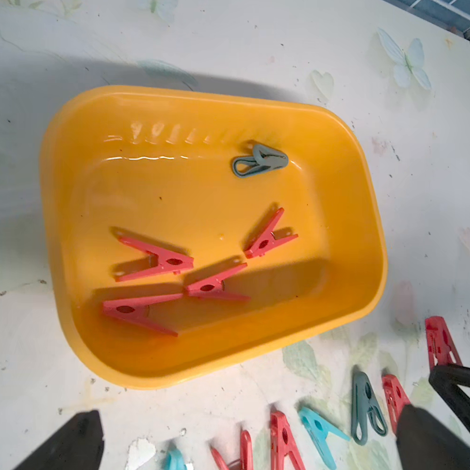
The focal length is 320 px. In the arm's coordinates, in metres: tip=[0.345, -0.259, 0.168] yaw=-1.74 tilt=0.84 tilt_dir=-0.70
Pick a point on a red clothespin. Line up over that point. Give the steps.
Red clothespin: pixel (282, 435)
Where the gripper would land: (166, 367)
Error right in the image ≈ 0.115 m
Error up in the image ≈ -0.065 m
Image right, in the arm's axes = (cos(yaw), sin(yaw)) = (cos(-1.74), sin(-1.74)) = (-0.168, -0.986)
Image up, in the arm's axes = (-sin(yaw), cos(yaw)) = (0.986, -0.168)
Move = error right × image right + error up × image up = 0.115 × (-0.168, -0.986) + (-0.065) × (0.986, -0.168) = (-0.083, -0.102) m
Goal = tip + move = (0.345, -0.259) + (-0.083, -0.102) = (0.262, -0.361) m
Length of the move = √((-0.083)² + (-0.102)²) = 0.132 m
Lined up to begin with (within 0.02 m)? 0.132 ≥ 0.02, so no
